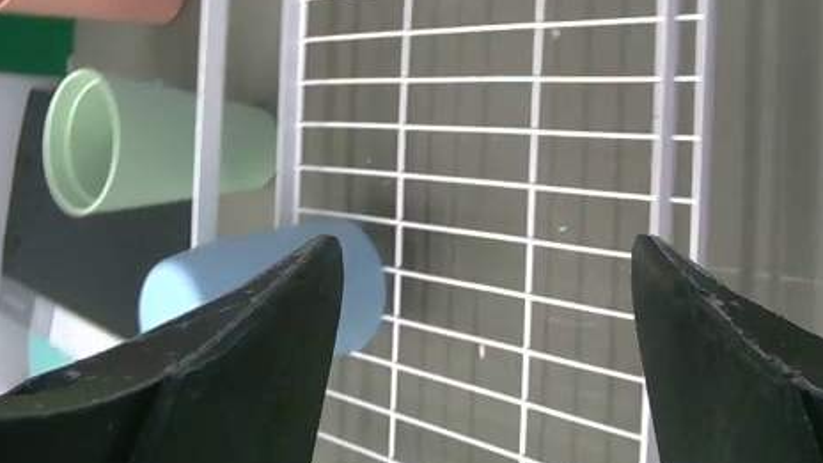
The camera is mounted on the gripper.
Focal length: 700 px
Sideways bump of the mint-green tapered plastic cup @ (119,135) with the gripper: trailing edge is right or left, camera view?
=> right
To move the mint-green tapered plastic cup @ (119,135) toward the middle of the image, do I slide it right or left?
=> right
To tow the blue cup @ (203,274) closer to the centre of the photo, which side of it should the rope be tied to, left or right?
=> right
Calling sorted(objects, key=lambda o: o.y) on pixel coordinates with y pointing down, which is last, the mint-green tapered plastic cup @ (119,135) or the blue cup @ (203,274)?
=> the blue cup
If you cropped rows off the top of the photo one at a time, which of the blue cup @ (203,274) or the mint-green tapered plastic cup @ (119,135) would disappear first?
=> the mint-green tapered plastic cup
